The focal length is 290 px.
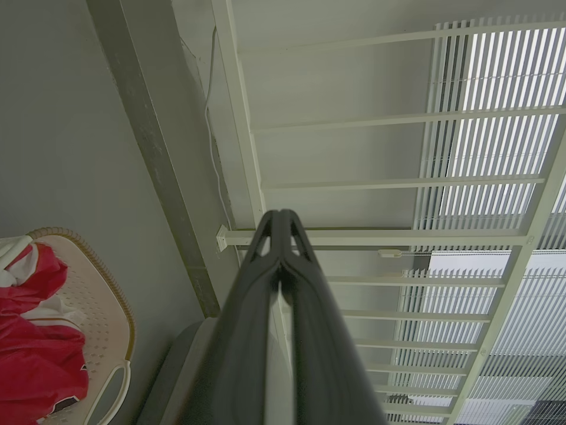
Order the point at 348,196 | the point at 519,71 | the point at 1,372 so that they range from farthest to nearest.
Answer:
the point at 348,196 → the point at 519,71 → the point at 1,372

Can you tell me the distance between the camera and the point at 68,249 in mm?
370

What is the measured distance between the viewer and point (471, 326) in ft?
3.817

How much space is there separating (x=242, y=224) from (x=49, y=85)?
83.9 cm

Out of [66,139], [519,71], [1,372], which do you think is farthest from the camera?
[519,71]

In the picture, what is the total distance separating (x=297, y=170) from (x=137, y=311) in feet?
2.299

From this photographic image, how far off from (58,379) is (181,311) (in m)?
0.503

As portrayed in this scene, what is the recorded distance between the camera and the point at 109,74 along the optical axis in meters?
0.582

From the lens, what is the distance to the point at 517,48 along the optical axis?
0.739 metres

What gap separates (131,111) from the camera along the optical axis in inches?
24.87

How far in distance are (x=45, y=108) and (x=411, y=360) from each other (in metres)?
1.540

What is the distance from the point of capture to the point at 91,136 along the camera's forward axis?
54.0 cm

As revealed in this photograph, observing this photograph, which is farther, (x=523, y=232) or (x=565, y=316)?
(x=565, y=316)

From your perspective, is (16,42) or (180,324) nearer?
(16,42)

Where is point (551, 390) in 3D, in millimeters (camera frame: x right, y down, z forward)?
(1384, 918, 1492)

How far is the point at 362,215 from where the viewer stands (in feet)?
3.806

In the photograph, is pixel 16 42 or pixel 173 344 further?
pixel 173 344

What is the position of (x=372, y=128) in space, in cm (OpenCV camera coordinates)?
(29.6, -28.1, 97.1)

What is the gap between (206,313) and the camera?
1.022m

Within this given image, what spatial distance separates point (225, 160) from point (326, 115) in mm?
396

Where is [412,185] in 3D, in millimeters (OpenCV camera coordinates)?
(357, -77, 817)

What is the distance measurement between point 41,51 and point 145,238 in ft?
1.426

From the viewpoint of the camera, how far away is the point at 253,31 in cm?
81.8
